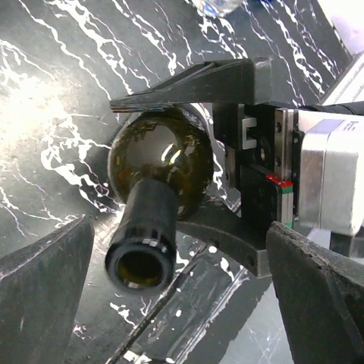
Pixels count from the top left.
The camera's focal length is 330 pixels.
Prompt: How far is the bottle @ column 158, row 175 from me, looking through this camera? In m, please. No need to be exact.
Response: Roughly 0.19 metres.

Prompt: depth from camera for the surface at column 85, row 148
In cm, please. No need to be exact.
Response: Roughly 36 centimetres.

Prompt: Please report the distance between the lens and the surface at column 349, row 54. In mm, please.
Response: Roughly 638 millimetres.

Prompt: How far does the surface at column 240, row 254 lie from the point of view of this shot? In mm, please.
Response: Roughly 192 millimetres.

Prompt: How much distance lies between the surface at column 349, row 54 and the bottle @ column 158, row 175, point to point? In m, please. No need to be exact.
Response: Roughly 0.61 metres.

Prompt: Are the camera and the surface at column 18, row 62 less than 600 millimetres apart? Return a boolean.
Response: True

